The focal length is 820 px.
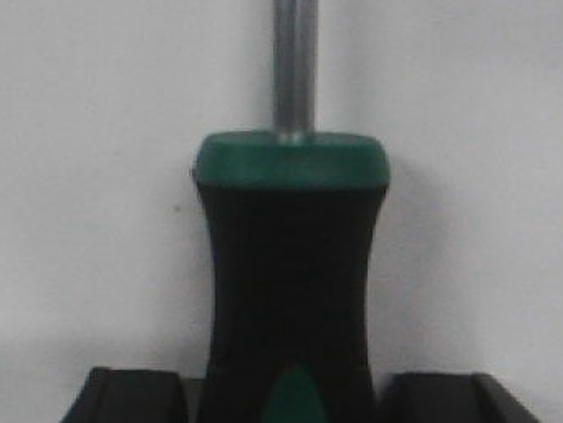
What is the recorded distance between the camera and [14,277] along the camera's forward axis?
0.389ft

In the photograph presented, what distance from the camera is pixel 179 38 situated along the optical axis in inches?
4.46

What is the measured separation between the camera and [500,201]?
11.6cm

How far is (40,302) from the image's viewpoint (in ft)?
0.390

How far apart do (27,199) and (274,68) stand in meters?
0.040

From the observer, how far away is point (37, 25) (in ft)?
0.372

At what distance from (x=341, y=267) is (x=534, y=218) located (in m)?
0.034

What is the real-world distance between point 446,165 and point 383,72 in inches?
0.62

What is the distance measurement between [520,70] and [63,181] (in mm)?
65

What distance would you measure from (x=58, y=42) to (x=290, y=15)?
3.2 centimetres

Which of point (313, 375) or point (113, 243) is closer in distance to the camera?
point (313, 375)

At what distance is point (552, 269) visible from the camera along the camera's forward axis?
0.117 meters

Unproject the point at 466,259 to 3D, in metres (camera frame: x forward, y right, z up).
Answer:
(0.117, 0.026, -0.007)

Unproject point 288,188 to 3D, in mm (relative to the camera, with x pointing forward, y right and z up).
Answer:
(95, 1, 3)

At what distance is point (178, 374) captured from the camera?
11.2 centimetres

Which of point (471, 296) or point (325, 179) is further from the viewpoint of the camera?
point (471, 296)

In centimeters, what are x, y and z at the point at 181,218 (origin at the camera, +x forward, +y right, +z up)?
(11.7, -1.4, -0.1)

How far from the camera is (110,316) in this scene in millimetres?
119

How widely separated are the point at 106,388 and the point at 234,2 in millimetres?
54

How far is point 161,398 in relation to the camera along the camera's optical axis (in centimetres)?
9.9

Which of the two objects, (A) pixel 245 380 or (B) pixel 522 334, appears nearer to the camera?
(A) pixel 245 380
